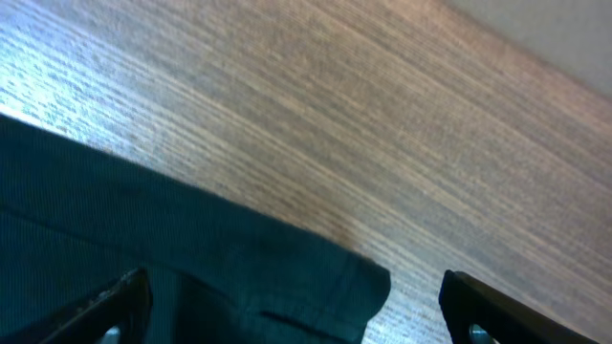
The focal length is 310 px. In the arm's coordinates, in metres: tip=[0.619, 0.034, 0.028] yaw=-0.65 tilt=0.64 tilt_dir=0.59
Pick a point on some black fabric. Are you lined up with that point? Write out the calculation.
Black fabric: at (255, 283)
Where the gripper would land if lowered vertically: (284, 269)
Offset right in the image ~ -0.012 m
Offset up in the image ~ -0.005 m
Image right, in the arm's axes = (cos(yaw), sin(yaw)) = (cos(-0.65), sin(-0.65)) = (0.796, -0.605)
Image up, in the arm's axes = (-sin(yaw), cos(yaw)) = (0.605, 0.796)
Move = offset right * image right + offset up * image up = -0.012 * (0.796, -0.605) + (-0.005) * (0.605, 0.796) = (-0.013, 0.003) m
Target = tip + move = (0.619, 0.034) + (-0.013, 0.003) = (0.606, 0.037) m
Distance to move = sqrt((-0.013)**2 + 0.003**2) = 0.013 m
Lined up (within 0.02 m)? 0.013 < 0.02, so yes
